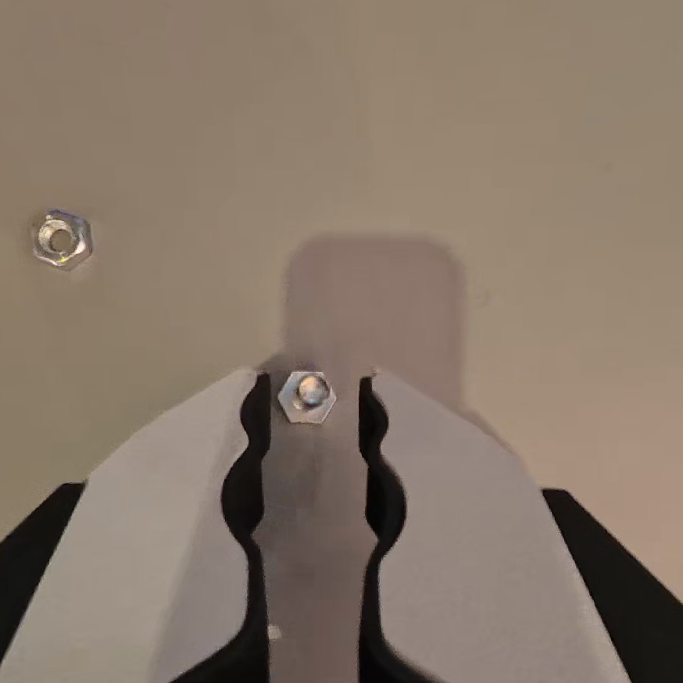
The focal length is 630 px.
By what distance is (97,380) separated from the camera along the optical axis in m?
0.169

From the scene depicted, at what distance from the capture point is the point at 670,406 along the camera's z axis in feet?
0.586

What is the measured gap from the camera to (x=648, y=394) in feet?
0.587

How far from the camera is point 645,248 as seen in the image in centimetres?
18.6

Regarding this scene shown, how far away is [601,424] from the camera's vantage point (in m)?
0.176

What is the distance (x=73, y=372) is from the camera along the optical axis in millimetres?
169

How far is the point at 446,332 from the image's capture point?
0.585ft

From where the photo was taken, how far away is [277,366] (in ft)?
0.569

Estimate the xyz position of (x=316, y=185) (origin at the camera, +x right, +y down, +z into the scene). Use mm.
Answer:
(-7, -41, 183)

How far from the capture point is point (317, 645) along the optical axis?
0.160 meters

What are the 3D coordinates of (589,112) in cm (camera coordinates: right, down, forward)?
(6.9, -6.2, 19.2)
